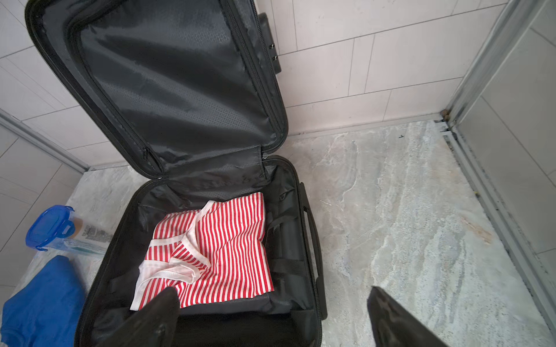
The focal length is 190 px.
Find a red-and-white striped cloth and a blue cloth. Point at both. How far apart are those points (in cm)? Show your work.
Red-and-white striped cloth: at (205, 256), depth ≈ 41.6 cm
Blue cloth: at (41, 312), depth ≈ 45.4 cm
Gap across the image ≈ 42.3 cm
Depth gap = 45.4 − 41.6 = 3.8 cm
Distance = √(gap across the image² + depth gap²) = √(42.3² + 3.8²) = 42.5 cm
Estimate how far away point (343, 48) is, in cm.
39.8
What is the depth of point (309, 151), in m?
0.516
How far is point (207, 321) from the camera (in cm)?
36.0
